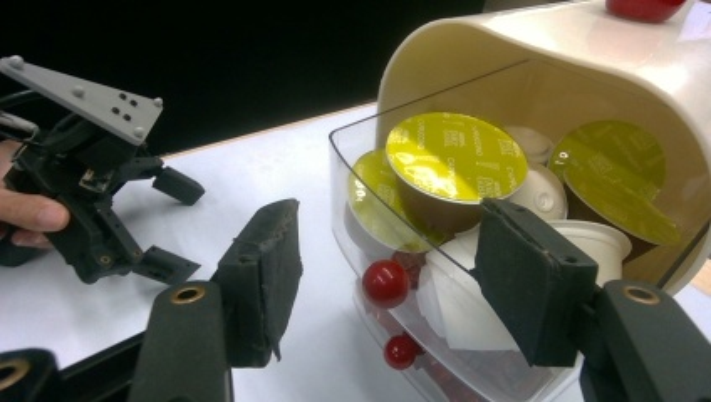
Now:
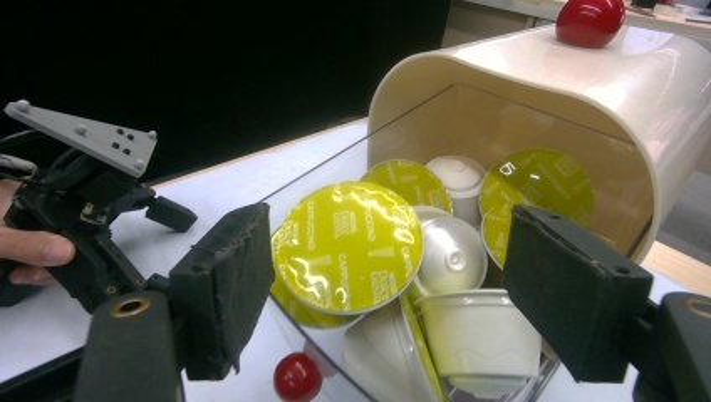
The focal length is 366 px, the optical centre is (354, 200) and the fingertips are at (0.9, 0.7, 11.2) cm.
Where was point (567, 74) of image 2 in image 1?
[617, 51]
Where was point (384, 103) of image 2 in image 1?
[399, 76]
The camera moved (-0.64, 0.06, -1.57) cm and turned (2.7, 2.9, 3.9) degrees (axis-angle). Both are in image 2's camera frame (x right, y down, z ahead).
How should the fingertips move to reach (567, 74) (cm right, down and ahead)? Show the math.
Same point in image 1: (617, 51)
Lens distortion: small
Without the rotation = (617, 51) rotated by (-2.7, -2.9, -3.9) degrees = (576, 59)
Disparity in y = 59 − 74 = -15 px
Pixels from centre = 59 − 200 = -141 px
Depth = (focal length × move down − pixels from centre × move ahead) ÷ disparity = (366 × 0.06 − (-141) × (-1.57)) ÷ (-15) = (21.96 − 221.37) ÷ (-15) = -199.41 ÷ (-15) = 13.3 cm
Right of the camera = (x − centre x) × depth ÷ focal length = (567 − 354) × 13.3 ÷ 366 = 7.7 cm
Down from the camera = (y − centre y) × depth ÷ focal length = (74 − 200) × 13.3 ÷ 366 = -4.6 cm
Offset = (right, down, depth) − fingertips = (7.7, -4.6, 13.3) − (0.9, 0.7, 11.2) = (6.8, -5.3, 2.1) cm
Is that point where the fingertips would close? no
